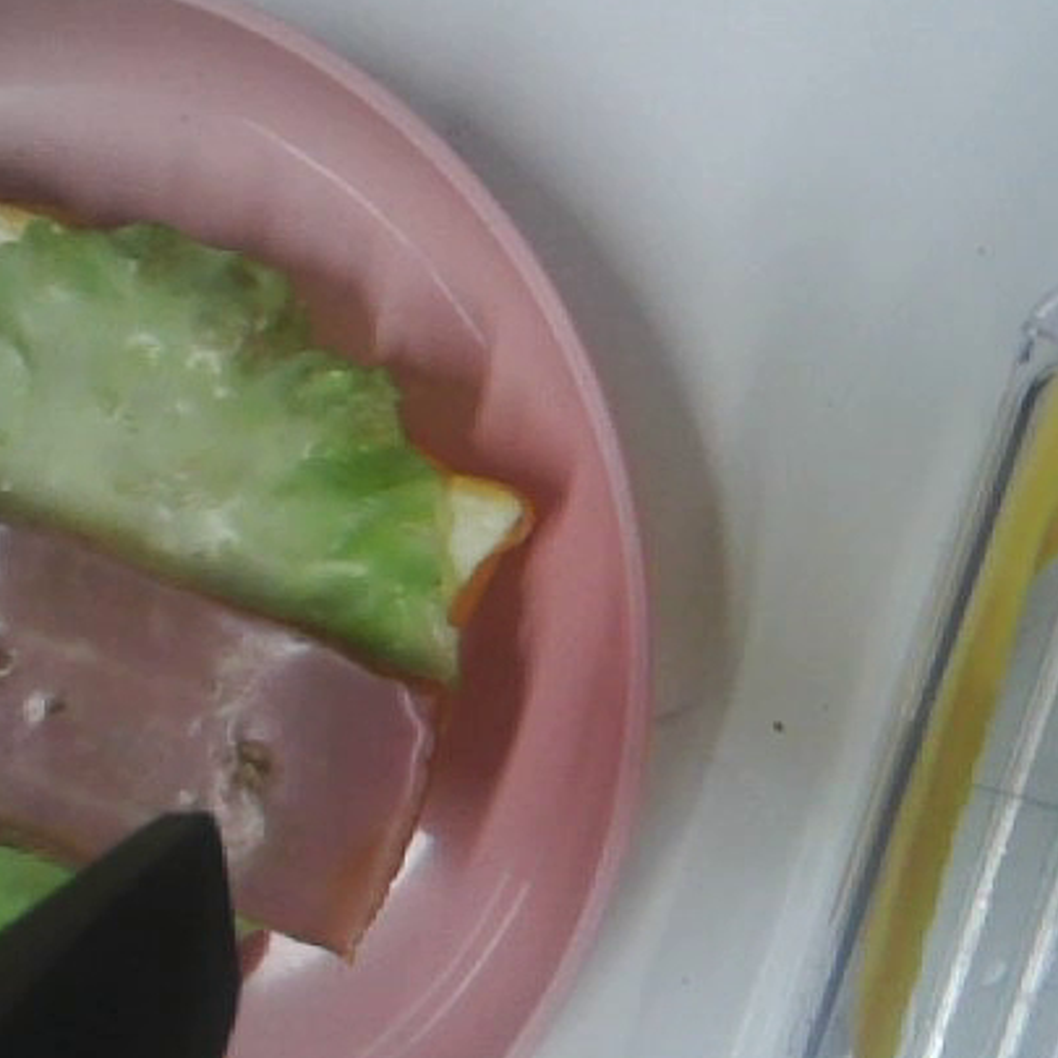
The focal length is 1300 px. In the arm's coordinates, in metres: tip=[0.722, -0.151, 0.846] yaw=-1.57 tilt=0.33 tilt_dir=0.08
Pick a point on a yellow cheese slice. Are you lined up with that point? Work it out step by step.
Yellow cheese slice: pixel (975, 706)
Going straight down, the gripper lands at: (663, 714)
Error right in the image: about 0.037 m
Error up in the image: about 0.011 m
Image right, in the arm's axes = (cos(yaw), sin(yaw)) = (cos(-1.57), sin(-1.57)) = (0.001, -1.000)
Image up, in the arm's axes = (-sin(yaw), cos(yaw)) = (1.000, 0.001)
Move = error right * image right + error up * image up = 0.037 * (0.001, -1.000) + 0.011 * (1.000, 0.001) = (0.011, -0.037) m
Target = tip + move = (0.722, -0.151) + (0.011, -0.037) = (0.733, -0.188) m
Length of the move = sqrt(0.011^2 + (-0.037)^2) = 0.039 m
Lined up (within 0.02 m)? 0.039 >= 0.02, so no
